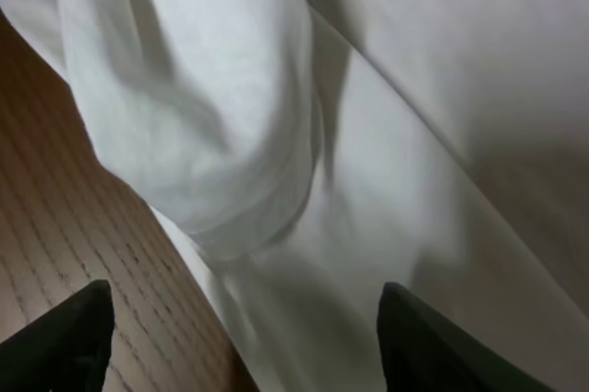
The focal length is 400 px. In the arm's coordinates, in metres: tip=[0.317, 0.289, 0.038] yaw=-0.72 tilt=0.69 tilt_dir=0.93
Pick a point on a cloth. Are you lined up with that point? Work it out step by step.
Cloth: at (338, 95)
Going straight down, the gripper lands at: (254, 301)
Error right in the picture ≈ 0.033 m
Error up in the picture ≈ 0.075 m
Picture right, in the arm's axes = (cos(yaw), sin(yaw)) = (cos(-0.72), sin(-0.72)) = (0.752, -0.659)
Picture up, in the arm's axes = (-sin(yaw), cos(yaw)) = (0.659, 0.752)
Move = error right · picture right + error up · picture up = 0.033 · (0.752, -0.659) + 0.075 · (0.659, 0.752) = (0.074, 0.035) m
Goal = tip + move = (0.317, 0.289) + (0.074, 0.035) = (0.391, 0.324) m
Distance to move = √(0.074² + 0.035²) = 0.082 m
Lined up (within 0.02 m)? 0.082 ≥ 0.02, so no
